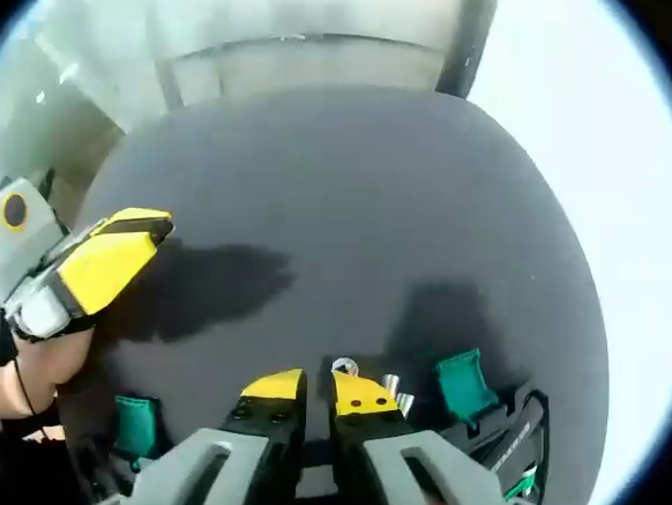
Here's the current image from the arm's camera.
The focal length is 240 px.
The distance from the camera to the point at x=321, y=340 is six inches.
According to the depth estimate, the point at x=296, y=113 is eleven inches from the camera.
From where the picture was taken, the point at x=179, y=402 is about five inches away.
